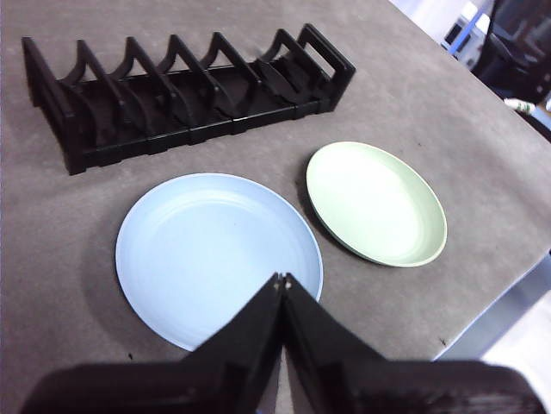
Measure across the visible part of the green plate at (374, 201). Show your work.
Real size ≈ 20.0 cm
Edges: (309, 161), (441, 249)
Size in pixels = √((441 - 309)² + (249 - 161)²) = 159 px
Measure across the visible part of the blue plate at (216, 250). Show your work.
Real size ≈ 19.8 cm
Edges: (121, 289), (301, 216)
Size in pixels = √((301 - 121)² + (289 - 216)²) = 194 px
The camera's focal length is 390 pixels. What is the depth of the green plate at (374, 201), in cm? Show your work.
Distance = focal length · real size / size in pixels = 390 · 20.0 / 159 = 49.1 cm
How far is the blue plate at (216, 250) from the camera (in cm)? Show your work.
Distance = focal length · real size / size in pixels = 390 · 19.8 / 194 = 39.8 cm
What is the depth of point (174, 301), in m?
0.350
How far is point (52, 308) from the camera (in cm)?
31.8
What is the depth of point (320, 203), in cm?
49.4
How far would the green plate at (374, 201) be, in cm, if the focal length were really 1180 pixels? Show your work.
Distance = focal length · real size / size in pixels = 1180 · 20.0 / 159 = 148.4 cm
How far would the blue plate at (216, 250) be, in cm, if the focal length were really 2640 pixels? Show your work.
Distance = focal length · real size / size in pixels = 2640 · 19.8 / 194 = 269.4 cm
